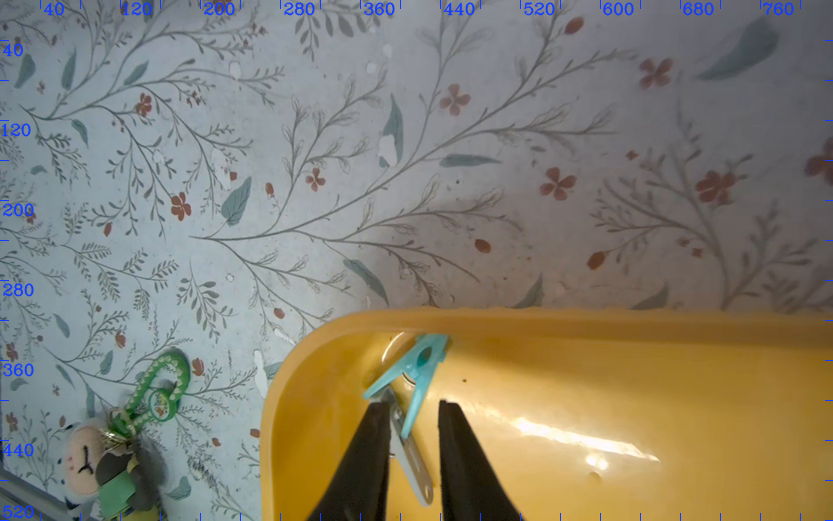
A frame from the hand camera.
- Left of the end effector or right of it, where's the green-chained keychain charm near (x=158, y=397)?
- Left for the green-chained keychain charm near (x=158, y=397).
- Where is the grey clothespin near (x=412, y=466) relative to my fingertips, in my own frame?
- It's 0.0 inches left, 2.5 inches down and 0.9 inches forward.
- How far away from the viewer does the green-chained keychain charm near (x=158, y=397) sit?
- Approximately 8.1 inches.
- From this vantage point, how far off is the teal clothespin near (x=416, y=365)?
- It's roughly 5.6 inches from the lens.
